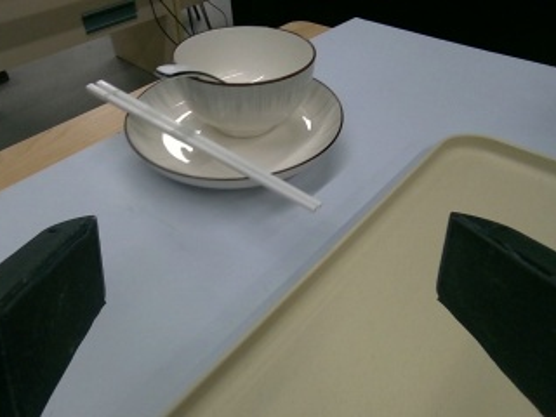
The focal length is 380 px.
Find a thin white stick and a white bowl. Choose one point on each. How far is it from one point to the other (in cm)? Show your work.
Thin white stick: at (119, 98), depth ≈ 31.1 cm
White bowl: at (258, 56), depth ≈ 34.0 cm
Difference in the image plane ≈ 12.6 cm
Depth difference = 34.0 - 31.1 = 2.9 cm
Straight-line distance = √(difference in the image plane² + depth difference²) = √(12.6² + 2.9²) = 12.9 cm
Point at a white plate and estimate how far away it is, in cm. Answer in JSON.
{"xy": [284, 152], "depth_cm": 31.0}
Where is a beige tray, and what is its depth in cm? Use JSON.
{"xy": [360, 350], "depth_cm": 19.5}
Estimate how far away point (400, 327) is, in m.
0.20
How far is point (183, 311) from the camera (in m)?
0.22
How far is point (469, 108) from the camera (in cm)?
35.7
